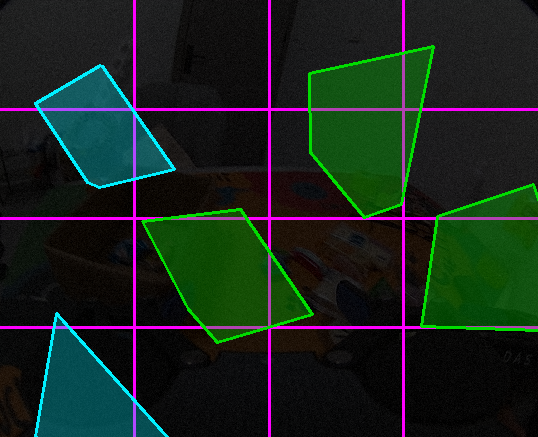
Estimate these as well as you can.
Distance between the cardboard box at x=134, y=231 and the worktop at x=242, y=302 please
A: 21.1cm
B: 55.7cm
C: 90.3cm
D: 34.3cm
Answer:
A
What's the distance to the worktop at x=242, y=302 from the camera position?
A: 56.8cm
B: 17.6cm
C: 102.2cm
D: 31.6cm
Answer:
D
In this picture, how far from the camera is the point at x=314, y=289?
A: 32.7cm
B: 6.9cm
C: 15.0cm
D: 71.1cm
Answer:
A
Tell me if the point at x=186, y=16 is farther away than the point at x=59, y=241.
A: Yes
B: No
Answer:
A
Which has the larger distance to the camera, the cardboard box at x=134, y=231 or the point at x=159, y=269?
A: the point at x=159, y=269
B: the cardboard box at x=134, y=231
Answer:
B
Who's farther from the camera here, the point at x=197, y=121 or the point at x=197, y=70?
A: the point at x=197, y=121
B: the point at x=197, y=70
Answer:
B
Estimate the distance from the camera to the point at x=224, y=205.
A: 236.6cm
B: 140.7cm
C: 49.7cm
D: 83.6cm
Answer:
C
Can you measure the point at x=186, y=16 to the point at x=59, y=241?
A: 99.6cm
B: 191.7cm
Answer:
B
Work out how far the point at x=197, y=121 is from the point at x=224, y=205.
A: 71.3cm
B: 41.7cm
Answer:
A
